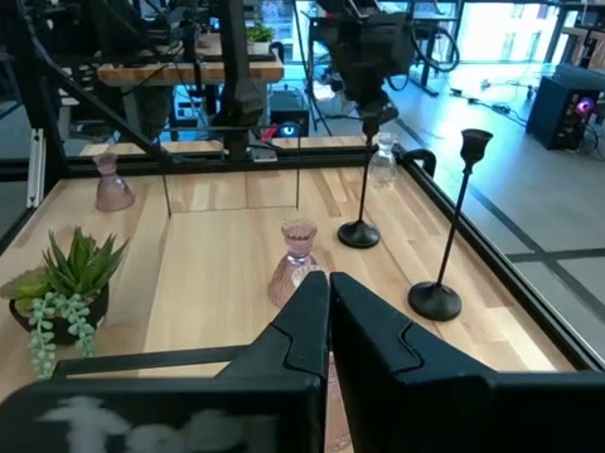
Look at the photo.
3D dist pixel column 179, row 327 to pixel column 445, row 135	3.4 m.
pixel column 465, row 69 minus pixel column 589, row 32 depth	1.7 m.
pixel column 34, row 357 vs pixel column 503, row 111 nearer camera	Pixel column 34, row 357.
